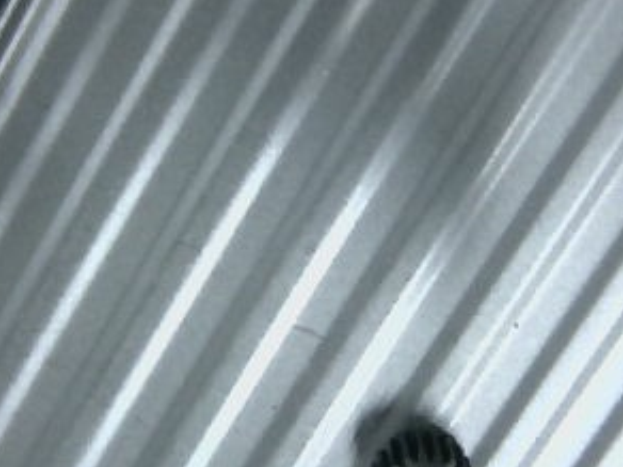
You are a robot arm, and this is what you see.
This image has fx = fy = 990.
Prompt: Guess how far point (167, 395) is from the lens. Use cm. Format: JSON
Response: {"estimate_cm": 21.0}

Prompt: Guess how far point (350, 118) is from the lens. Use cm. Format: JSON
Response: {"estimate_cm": 19.7}

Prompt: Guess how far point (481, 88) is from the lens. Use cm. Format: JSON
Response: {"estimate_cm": 19.6}

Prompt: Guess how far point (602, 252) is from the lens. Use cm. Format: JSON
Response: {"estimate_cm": 20.3}

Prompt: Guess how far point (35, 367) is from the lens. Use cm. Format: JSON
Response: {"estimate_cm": 20.9}

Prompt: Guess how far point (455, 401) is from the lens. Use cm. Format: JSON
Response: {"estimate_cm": 21.0}

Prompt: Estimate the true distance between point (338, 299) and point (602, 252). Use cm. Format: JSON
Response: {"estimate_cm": 5.5}

